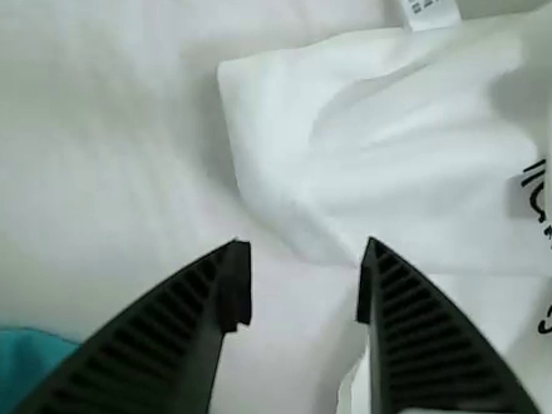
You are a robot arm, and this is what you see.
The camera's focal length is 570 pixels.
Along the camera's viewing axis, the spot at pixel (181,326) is 10.3 cm out.
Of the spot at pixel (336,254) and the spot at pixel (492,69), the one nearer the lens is the spot at pixel (492,69).
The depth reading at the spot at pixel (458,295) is 20.9 cm.
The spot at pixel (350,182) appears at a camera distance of 18.4 cm.
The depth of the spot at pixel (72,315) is 20.8 cm.
